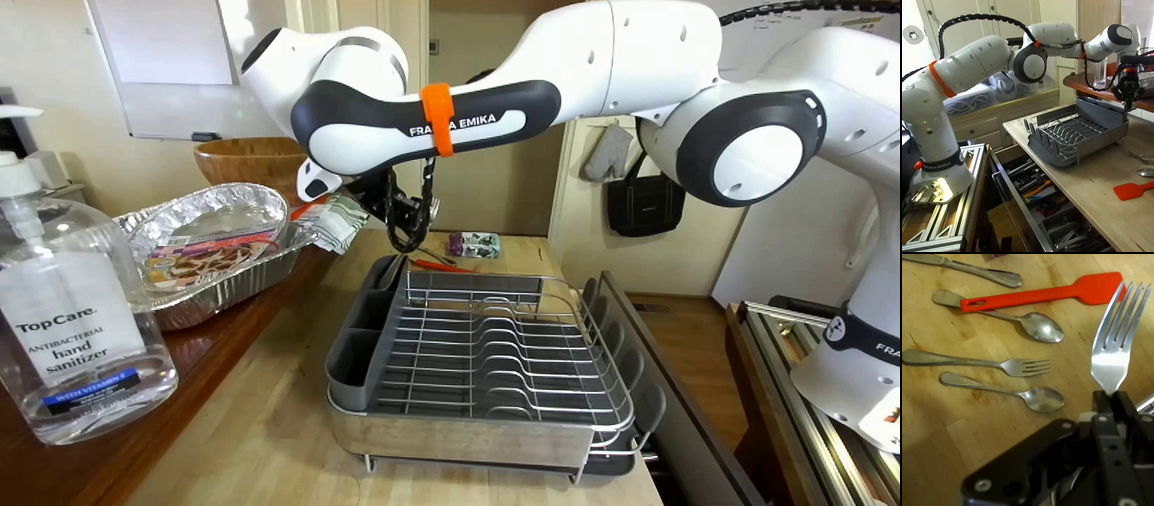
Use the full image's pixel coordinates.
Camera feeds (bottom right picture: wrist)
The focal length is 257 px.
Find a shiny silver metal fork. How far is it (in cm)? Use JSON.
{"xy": [1111, 368], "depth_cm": 16.5}
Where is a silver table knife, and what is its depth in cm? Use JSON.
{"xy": [975, 271], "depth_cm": 38.7}
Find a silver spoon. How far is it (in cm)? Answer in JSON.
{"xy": [1041, 398], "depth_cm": 34.3}
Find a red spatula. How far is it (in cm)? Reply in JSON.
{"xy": [1042, 294], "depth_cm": 39.1}
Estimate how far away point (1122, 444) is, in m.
0.100
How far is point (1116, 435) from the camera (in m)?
0.108
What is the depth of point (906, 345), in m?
0.347
